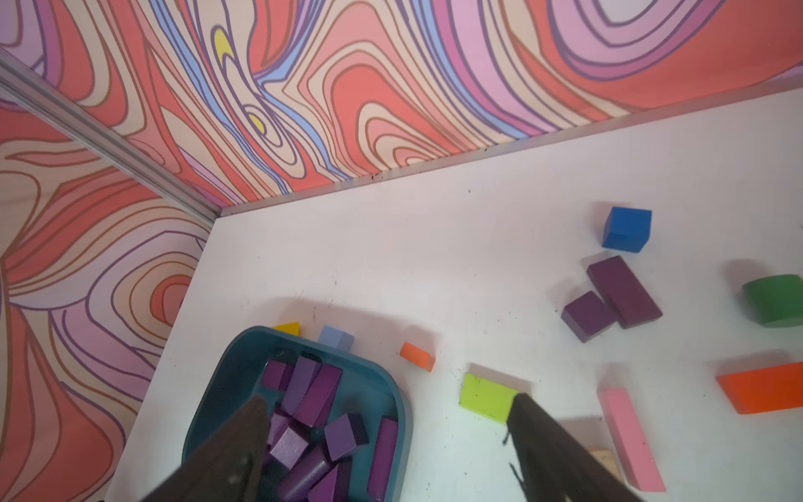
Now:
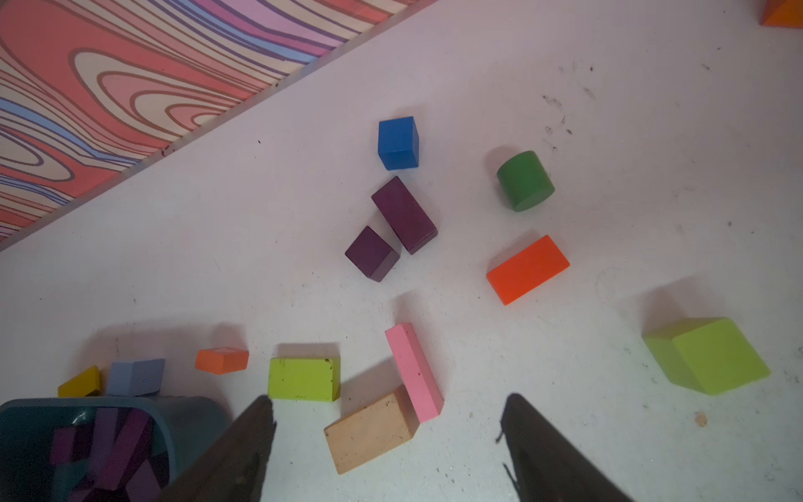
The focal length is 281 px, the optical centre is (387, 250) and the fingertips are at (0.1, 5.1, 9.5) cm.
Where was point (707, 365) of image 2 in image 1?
out of view
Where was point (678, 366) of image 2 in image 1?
out of view
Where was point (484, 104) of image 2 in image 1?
[723, 216]
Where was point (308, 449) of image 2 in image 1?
[486, 467]
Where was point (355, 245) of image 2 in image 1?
[575, 303]
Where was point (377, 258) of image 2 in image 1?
[599, 322]
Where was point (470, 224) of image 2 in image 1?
[698, 322]
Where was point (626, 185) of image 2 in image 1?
out of view
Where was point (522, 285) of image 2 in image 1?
[765, 401]
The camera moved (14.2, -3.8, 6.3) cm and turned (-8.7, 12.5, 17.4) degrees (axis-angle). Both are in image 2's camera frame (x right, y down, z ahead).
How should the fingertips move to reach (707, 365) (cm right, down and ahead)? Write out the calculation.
Same point in image 1: out of view, so can't triangulate
Estimated depth ≈ 15.1 cm
Right of the camera ≈ 17.2 cm
Down from the camera ≈ 5.8 cm
From the fingertips = (right, down, depth) − fingertips = (17.2, 5.8, 15.1) − (0.1, 5.1, 9.5) = (17.1, 0.7, 5.6) cm
Is that point where the fingertips would close? no
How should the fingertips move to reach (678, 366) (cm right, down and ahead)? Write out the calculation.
Same point in image 1: out of view, so can't triangulate
Estimated depth ≈ 16.1 cm
Right of the camera ≈ 16.8 cm
Down from the camera ≈ 6.2 cm
From the fingertips = (right, down, depth) − fingertips = (16.8, 6.2, 16.1) − (0.1, 5.1, 9.5) = (16.7, 1.1, 6.6) cm
Is that point where the fingertips would close? no
